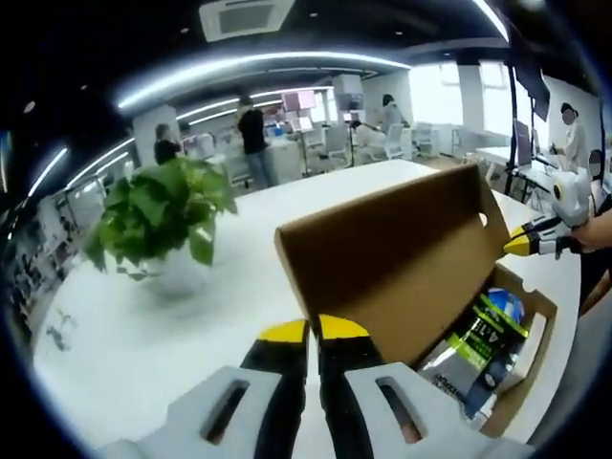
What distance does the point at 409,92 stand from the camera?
4.143 metres

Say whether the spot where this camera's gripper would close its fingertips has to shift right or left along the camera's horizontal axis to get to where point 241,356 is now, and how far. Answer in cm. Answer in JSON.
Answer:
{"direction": "left", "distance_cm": 11.1}

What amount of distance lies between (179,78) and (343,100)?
3.290 m

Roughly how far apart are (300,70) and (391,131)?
3.573 meters

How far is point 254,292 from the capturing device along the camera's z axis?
1.258 ft

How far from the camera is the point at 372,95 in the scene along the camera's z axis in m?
5.207

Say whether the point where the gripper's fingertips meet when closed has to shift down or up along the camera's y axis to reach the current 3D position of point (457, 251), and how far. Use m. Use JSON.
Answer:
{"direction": "up", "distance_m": 0.022}

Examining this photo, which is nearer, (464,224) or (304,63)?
(464,224)

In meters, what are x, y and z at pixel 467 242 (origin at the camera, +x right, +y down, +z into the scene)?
(0.202, 0.019, 0.210)

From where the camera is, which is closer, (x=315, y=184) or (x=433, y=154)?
(x=315, y=184)

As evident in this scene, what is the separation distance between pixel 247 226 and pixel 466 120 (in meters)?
5.164

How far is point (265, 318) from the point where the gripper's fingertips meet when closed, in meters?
0.242

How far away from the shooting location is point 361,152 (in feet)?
10.089

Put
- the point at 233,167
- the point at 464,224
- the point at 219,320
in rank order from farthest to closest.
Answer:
the point at 233,167, the point at 219,320, the point at 464,224

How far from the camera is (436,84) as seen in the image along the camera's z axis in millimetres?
3407

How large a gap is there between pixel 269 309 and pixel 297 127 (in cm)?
335.4

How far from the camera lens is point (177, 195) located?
28.0 centimetres

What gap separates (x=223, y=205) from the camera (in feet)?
1.417

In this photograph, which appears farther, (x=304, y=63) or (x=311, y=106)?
(x=304, y=63)

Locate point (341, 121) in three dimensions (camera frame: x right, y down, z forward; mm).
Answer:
(533, -2008, 3437)

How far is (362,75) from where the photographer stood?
489.7cm

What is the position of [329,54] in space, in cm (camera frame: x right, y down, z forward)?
(34.1, -375.2, 318.4)

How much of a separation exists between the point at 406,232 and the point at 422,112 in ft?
18.608

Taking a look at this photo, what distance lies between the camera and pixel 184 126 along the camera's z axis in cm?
430.8

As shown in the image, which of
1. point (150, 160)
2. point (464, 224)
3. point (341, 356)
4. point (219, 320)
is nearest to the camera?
point (341, 356)

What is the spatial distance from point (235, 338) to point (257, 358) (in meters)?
0.281

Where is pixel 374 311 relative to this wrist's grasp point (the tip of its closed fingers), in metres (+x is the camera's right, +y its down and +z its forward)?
(0.053, 0.019, 0.030)
